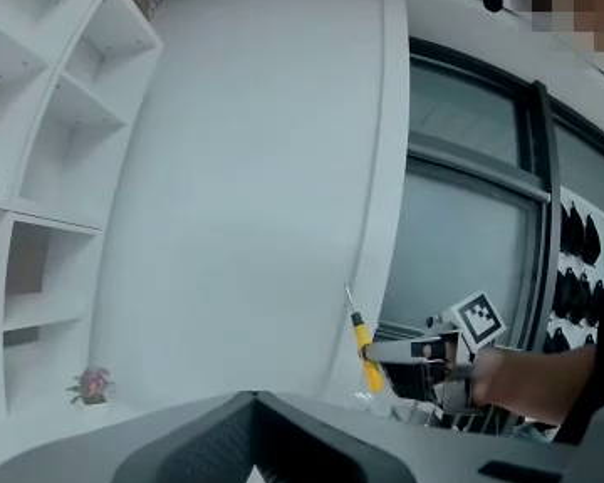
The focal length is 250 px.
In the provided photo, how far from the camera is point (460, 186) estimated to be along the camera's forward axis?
1219 mm

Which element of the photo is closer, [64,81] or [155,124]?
[64,81]

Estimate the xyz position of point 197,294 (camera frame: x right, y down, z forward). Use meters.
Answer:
(-0.338, 0.172, 0.760)

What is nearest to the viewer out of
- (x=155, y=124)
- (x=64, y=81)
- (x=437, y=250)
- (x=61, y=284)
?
(x=64, y=81)

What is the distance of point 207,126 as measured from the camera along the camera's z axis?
83.3 centimetres

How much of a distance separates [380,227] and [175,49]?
3.667ft

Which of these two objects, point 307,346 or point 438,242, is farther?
point 438,242

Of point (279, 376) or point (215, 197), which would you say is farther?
point (215, 197)

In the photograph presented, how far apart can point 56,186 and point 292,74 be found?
92.5cm

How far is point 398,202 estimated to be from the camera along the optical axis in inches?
31.87

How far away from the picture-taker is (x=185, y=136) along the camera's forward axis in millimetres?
827

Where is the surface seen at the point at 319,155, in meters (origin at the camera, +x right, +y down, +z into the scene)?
(0.062, -0.285, 0.829)

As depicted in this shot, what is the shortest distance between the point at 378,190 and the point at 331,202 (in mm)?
156

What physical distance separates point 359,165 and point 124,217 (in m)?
0.849

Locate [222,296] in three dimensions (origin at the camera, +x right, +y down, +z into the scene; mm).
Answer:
(-251, 174, 762)

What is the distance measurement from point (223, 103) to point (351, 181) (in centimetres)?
54.0

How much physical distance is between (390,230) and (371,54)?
0.704 m

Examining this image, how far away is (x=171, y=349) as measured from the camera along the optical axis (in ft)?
2.406

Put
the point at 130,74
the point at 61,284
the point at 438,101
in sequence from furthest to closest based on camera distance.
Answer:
the point at 438,101 → the point at 130,74 → the point at 61,284

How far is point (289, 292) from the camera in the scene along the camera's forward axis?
772 mm

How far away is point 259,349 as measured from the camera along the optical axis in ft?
2.448

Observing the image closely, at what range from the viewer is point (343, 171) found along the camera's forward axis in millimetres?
825

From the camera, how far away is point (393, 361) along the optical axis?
311 mm
